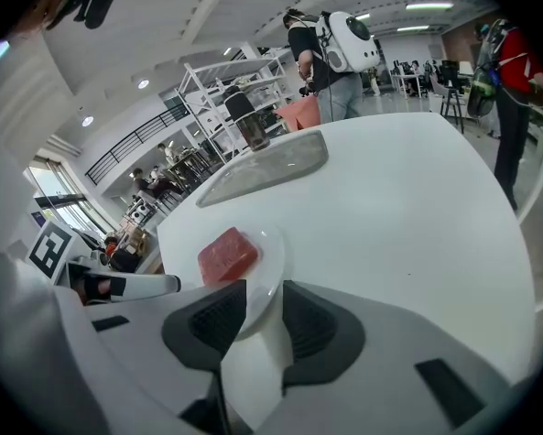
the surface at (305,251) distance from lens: 127 mm
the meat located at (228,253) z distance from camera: 140 mm
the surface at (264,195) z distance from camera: 239 mm
